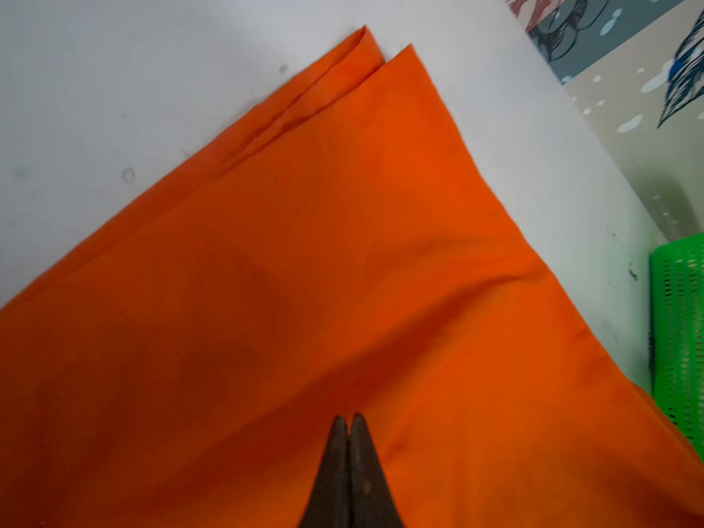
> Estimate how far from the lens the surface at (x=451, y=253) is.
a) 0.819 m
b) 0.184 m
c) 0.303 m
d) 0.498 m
b)
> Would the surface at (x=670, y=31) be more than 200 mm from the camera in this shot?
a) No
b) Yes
b)
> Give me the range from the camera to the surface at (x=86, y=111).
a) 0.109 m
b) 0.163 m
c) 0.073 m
a)
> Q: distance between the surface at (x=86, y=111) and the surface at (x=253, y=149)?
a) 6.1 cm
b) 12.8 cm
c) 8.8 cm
a)
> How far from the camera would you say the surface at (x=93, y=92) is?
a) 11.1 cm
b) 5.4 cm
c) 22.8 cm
a)
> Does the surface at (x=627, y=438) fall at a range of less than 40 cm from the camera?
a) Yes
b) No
a)
